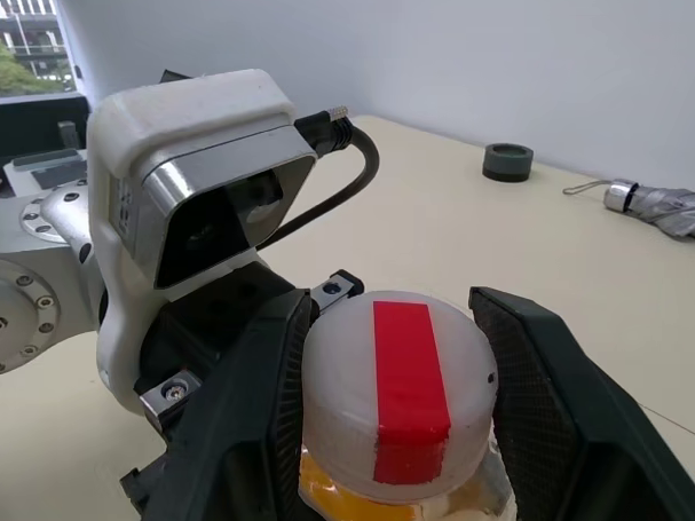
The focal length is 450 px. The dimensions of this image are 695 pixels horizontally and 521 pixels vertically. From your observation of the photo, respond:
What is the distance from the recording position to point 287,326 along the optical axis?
0.256 ft

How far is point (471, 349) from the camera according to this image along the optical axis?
3.32 inches

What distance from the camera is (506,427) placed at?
7.9 cm

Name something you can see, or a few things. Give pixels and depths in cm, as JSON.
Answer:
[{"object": "white cap", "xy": [397, 375], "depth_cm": 7.9}]

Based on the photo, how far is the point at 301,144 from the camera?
114mm

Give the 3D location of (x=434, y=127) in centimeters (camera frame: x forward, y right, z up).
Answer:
(81.0, 15.6, 23.8)

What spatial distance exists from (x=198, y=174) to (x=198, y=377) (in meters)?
0.066

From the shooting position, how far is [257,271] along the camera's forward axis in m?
0.162

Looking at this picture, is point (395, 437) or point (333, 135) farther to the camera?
point (333, 135)

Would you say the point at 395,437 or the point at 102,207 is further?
the point at 102,207

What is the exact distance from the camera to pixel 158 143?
0.096m

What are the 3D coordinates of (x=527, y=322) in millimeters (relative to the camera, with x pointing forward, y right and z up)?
(77, 31, -11)

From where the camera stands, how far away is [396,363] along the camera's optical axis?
0.264 feet

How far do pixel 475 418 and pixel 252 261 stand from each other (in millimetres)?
111

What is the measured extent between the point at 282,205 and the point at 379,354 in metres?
0.071

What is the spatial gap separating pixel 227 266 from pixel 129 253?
1.51 inches

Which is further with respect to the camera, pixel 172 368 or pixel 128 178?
pixel 172 368

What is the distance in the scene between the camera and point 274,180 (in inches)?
4.72
